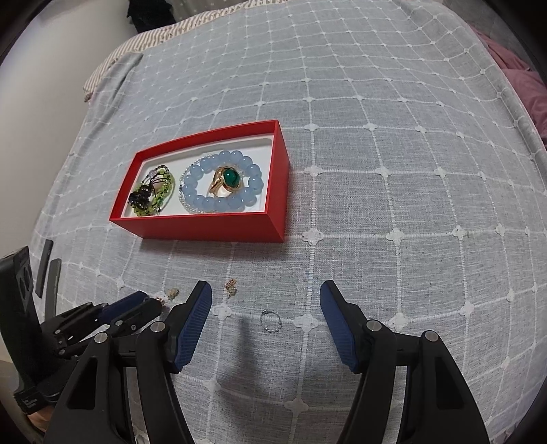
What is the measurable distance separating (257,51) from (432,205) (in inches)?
21.52

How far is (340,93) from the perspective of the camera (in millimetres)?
249

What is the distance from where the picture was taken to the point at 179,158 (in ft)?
0.667

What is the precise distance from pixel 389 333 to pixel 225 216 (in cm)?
12.0

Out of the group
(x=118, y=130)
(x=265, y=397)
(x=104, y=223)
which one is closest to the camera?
(x=265, y=397)

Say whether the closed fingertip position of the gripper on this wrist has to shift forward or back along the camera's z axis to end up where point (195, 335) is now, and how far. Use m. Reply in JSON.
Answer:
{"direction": "back", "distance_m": 0.044}

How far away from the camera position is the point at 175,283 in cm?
19.0

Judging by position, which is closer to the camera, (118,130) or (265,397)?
(265,397)

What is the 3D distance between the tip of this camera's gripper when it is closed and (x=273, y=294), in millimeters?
36

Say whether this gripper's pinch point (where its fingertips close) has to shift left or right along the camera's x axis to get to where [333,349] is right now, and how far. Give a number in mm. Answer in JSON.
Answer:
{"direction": "right", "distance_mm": 48}

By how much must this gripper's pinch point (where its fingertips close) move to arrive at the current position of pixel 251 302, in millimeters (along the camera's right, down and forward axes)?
(-14, 22, 35)

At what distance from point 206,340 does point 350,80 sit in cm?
40.8

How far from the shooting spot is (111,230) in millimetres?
250

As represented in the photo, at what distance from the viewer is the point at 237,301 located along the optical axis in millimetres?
168

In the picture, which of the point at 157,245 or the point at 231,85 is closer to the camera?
the point at 157,245

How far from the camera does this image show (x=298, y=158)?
0.698ft

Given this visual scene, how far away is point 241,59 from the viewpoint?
15.80 inches

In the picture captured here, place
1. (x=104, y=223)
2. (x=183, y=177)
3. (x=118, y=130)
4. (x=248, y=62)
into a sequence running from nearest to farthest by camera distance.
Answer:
(x=183, y=177) → (x=104, y=223) → (x=248, y=62) → (x=118, y=130)

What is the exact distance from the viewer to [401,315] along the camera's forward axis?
126mm

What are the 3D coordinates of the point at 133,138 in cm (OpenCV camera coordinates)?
(-29.6, -20.3, 36.1)

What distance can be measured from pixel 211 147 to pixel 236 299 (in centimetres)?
14.6

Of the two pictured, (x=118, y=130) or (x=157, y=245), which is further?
(x=118, y=130)

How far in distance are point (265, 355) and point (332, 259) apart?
0.093m

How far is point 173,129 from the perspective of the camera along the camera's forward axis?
31.1cm

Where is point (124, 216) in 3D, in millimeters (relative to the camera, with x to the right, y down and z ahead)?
(-159, -15, 195)

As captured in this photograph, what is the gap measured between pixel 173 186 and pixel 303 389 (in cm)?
21.5

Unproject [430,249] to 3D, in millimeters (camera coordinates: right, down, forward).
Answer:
(138, 16, 137)
